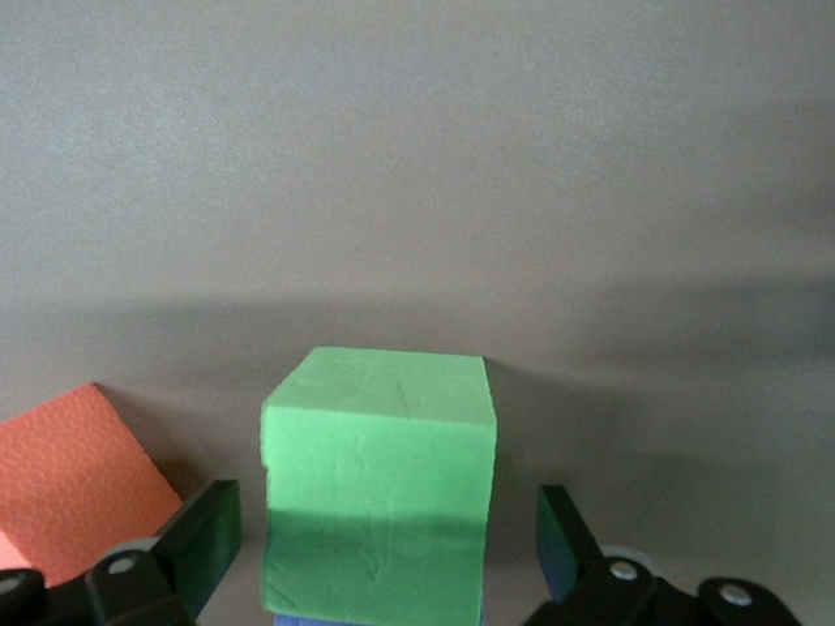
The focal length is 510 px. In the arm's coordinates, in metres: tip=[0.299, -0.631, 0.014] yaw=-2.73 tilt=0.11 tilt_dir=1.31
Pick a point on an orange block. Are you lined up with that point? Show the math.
Orange block: pixel (82, 489)
Where the gripper would land: (389, 509)
Offset right in the picture ≈ -0.102 m
Offset up in the picture ≈ 0.007 m
Picture right, in the arm's axes = (cos(yaw), sin(yaw)) = (cos(-2.73), sin(-2.73)) = (-0.916, -0.400)
Picture up, in the arm's axes = (-sin(yaw), cos(yaw)) = (0.400, -0.916)
Move = offset right · picture right + offset up · picture up = -0.102 · (-0.916, -0.400) + 0.007 · (0.400, -0.916) = (0.096, 0.034) m
Goal = tip + move = (0.299, -0.631) + (0.096, 0.034) = (0.395, -0.597) m
Length of the move = √(0.096² + 0.034²) = 0.102 m
Lined up (within 0.02 m)? 0.102 ≥ 0.02, so no
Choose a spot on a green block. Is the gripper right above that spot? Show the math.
Green block: pixel (379, 437)
Where the gripper would land: (389, 509)
Offset right in the picture ≈ 0.004 m
Offset up in the picture ≈ 0.041 m
Picture right, in the arm's axes = (cos(yaw), sin(yaw)) = (cos(-2.73), sin(-2.73)) = (-0.916, -0.400)
Picture up, in the arm's axes = (-sin(yaw), cos(yaw)) = (0.400, -0.916)
Move = offset right · picture right + offset up · picture up = 0.004 · (-0.916, -0.400) + 0.041 · (0.400, -0.916) = (0.013, -0.039) m
Goal = tip + move = (0.299, -0.631) + (0.013, -0.039) = (0.312, -0.670) m
Length of the move = √(0.013² + (-0.039)²) = 0.041 m
Lined up (within 0.02 m)? 0.041 ≥ 0.02, so no
